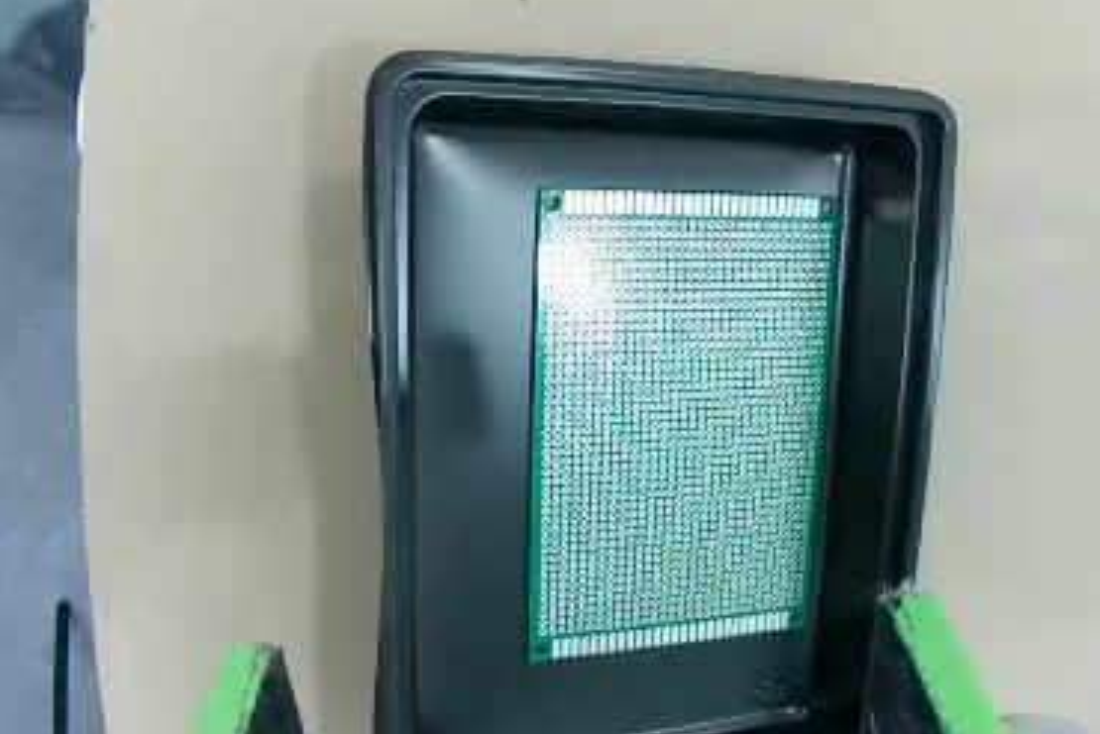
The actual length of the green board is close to 0.117 m.
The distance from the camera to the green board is 0.264 m.
